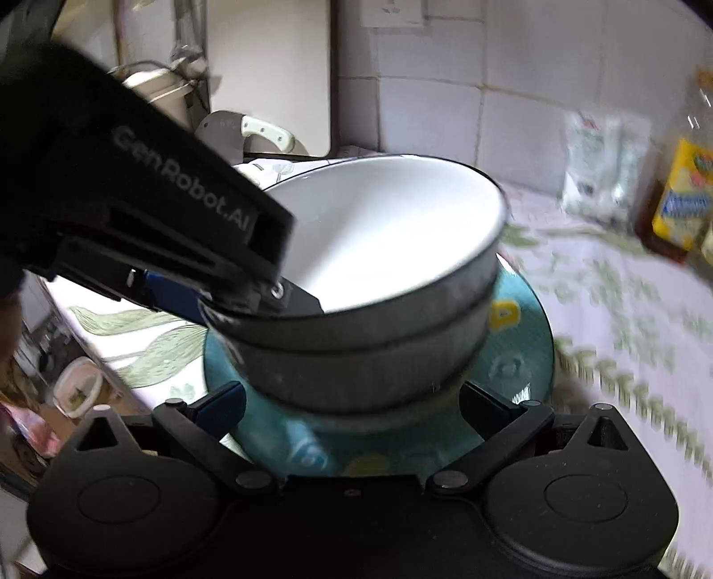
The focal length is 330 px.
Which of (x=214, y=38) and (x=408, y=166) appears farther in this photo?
(x=214, y=38)

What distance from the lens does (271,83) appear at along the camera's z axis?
41.2 cm

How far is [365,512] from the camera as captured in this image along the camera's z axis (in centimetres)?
5.0

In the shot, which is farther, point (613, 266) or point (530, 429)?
point (613, 266)

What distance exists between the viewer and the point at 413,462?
0.141 metres

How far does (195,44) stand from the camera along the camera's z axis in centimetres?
41.2

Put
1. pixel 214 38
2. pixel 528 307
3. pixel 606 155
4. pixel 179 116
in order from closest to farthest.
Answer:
1. pixel 528 307
2. pixel 606 155
3. pixel 214 38
4. pixel 179 116

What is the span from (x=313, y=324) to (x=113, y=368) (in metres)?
0.253

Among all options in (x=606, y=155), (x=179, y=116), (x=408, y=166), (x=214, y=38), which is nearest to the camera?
(x=408, y=166)

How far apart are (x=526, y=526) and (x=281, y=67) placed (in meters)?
0.544

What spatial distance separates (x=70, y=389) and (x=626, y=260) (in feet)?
5.775

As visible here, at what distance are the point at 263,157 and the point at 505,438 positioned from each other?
21.98 inches

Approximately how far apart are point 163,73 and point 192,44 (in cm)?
8.3

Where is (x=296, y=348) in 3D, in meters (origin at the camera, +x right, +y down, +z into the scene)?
(-0.014, 0.010, 0.084)

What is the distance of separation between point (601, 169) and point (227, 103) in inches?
22.82

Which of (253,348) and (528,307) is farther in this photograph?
(528,307)

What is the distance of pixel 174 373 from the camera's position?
22.3cm

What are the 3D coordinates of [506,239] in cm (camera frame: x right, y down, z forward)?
(15.8, -7.1, 30.8)

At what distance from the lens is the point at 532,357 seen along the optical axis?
0.523 feet

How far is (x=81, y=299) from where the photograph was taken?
29.6cm

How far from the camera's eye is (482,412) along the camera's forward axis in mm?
106

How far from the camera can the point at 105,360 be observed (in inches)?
9.32

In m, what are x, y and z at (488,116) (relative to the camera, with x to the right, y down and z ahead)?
(0.180, -0.253, 0.357)
